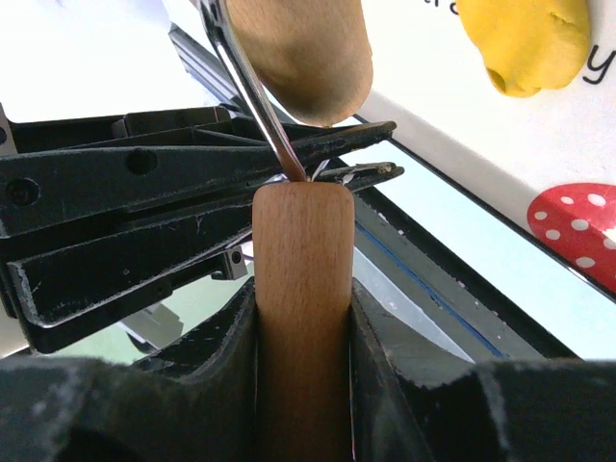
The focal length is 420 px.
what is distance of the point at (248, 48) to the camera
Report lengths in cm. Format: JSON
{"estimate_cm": 11.4}
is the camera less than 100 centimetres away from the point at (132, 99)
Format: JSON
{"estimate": true}
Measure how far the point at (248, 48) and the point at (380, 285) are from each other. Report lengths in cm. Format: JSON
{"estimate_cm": 48.0}
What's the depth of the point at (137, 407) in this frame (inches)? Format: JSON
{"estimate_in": 1.6}
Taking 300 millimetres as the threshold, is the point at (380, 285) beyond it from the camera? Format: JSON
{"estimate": true}
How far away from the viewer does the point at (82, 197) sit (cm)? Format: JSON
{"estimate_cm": 12.1}
